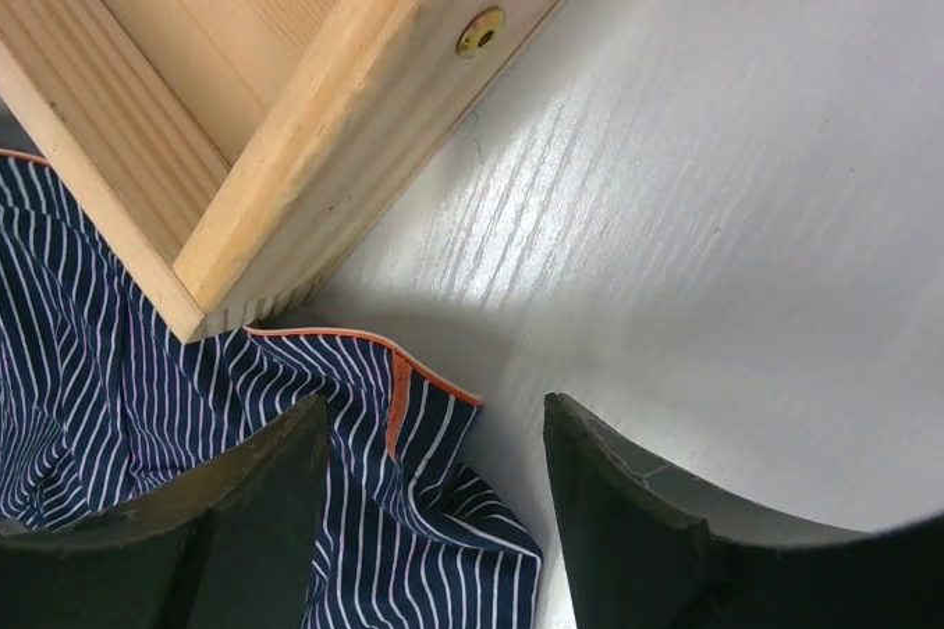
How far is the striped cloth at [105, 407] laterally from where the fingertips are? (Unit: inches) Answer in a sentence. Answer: It comes to 6.0 in to the left.
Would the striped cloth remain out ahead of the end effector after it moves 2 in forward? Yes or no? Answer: yes
